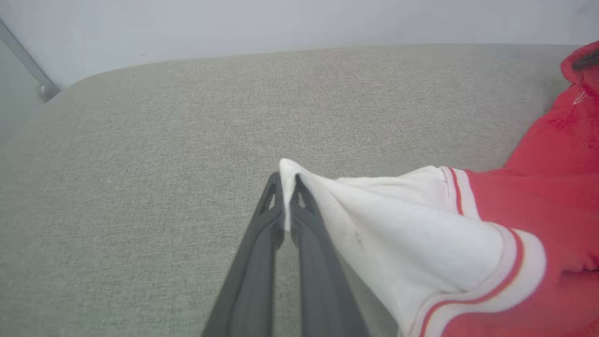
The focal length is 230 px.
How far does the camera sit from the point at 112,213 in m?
0.175

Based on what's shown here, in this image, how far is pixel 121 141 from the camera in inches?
8.98

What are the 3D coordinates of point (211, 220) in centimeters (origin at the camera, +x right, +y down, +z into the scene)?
(-6.5, 4.4, 16.9)

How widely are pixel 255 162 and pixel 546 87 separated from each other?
14.59 inches

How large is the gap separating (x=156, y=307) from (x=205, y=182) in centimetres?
9.1

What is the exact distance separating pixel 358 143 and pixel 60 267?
0.818 feet

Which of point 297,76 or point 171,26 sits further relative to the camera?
point 171,26

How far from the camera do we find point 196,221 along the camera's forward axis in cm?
16.8

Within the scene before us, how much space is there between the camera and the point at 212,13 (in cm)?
49.4

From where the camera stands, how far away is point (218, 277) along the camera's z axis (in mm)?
144

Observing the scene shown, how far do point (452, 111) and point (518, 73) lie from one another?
0.157 metres

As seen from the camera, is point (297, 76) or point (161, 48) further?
point (161, 48)

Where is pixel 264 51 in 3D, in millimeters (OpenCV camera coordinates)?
(-86, -268, 557)

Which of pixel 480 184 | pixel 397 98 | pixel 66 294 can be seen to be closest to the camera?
pixel 66 294

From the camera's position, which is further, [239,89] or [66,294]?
[239,89]

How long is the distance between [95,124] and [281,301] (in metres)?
0.279

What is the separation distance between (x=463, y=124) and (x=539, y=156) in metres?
0.068

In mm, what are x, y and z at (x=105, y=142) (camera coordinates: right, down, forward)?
(-201, -19, 229)

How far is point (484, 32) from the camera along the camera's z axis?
55.6 centimetres

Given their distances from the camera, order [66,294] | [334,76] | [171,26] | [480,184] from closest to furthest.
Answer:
[66,294] < [480,184] < [334,76] < [171,26]

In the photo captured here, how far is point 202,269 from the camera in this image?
148 mm

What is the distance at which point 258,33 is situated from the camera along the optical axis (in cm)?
52.9

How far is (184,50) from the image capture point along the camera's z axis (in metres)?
0.548
